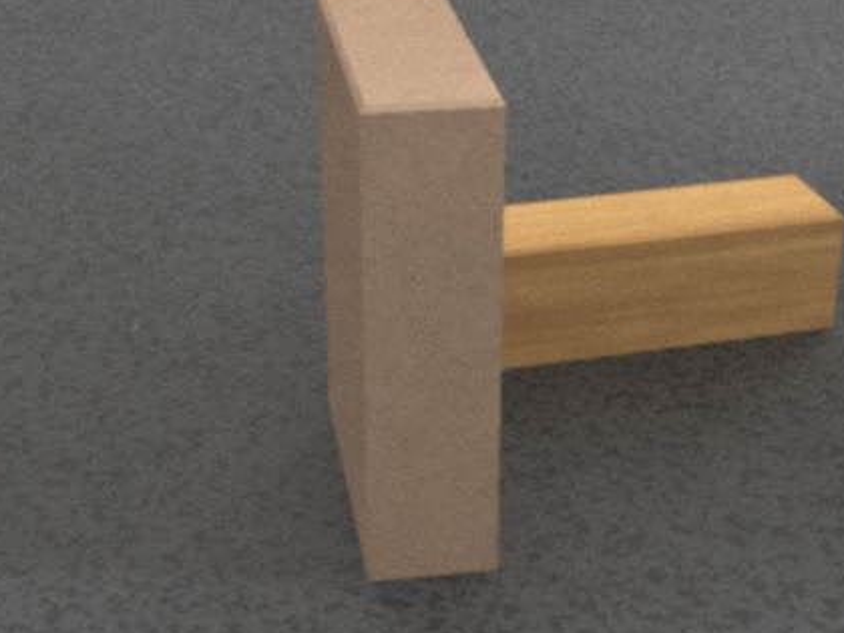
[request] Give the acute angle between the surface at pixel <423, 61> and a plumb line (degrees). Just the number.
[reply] 90
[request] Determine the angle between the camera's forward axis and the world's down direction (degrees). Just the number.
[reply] 64
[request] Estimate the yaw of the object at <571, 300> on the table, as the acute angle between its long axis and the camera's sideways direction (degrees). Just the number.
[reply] 15
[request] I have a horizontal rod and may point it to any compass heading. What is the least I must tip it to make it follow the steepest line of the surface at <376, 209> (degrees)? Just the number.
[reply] 90
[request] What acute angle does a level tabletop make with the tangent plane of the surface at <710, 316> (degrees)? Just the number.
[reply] 90
